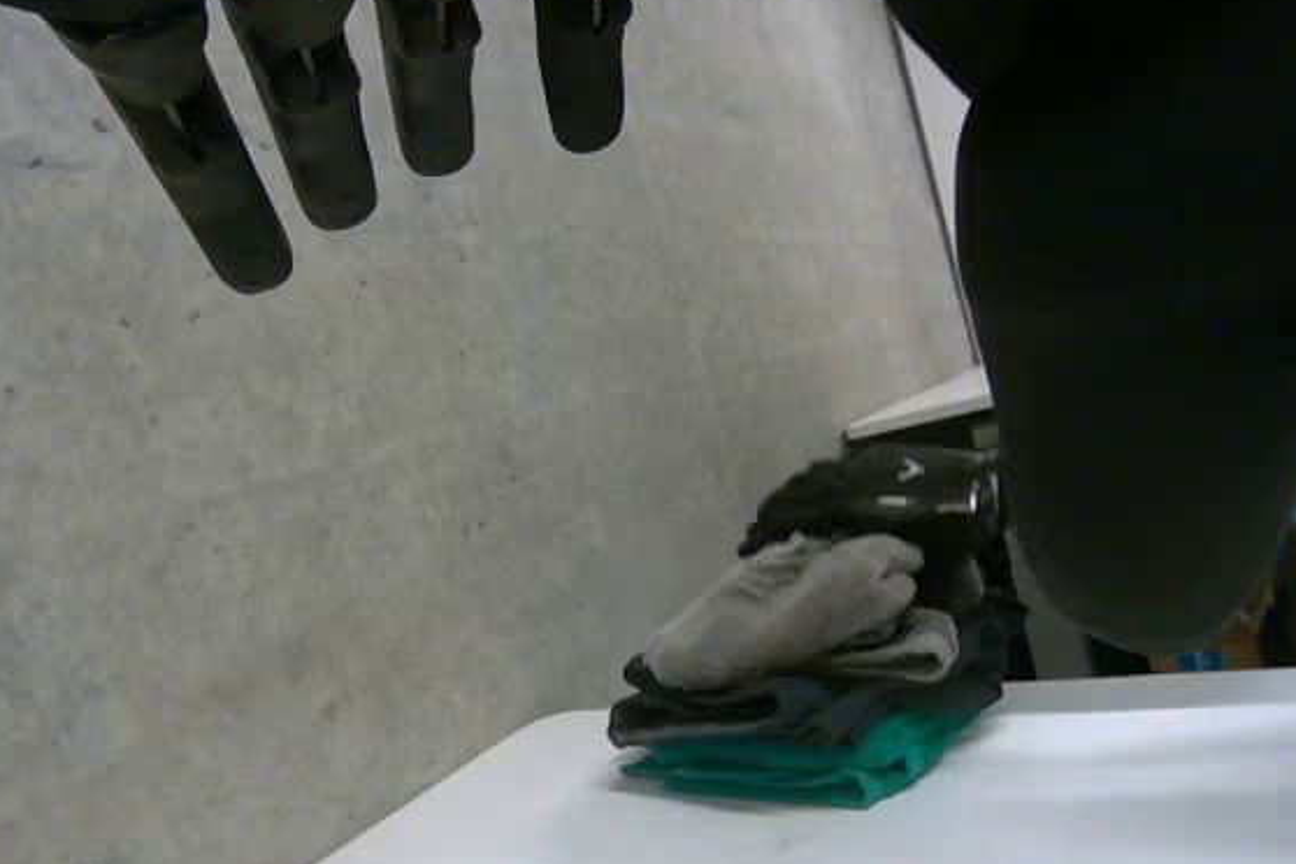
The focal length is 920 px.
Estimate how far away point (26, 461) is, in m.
0.607
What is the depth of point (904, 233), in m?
2.253
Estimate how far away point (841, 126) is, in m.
2.007
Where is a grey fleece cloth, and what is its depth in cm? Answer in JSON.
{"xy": [790, 602], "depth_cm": 57.4}
